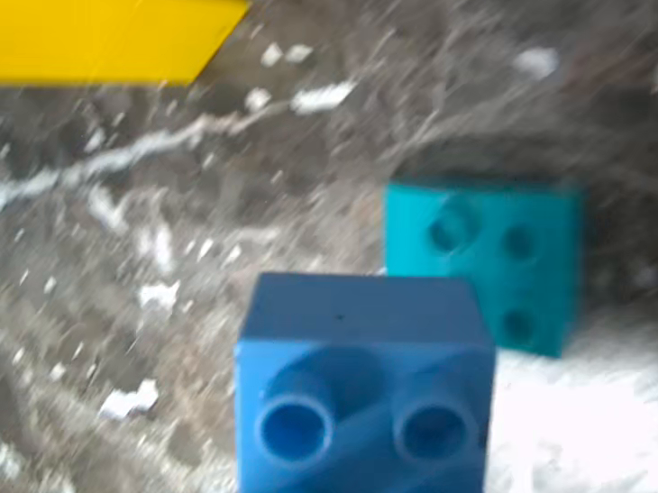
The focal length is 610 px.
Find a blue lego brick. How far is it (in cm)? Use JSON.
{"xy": [362, 356], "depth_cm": 7.2}
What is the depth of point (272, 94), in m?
0.176
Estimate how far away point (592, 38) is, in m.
0.132
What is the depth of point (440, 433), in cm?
7.4
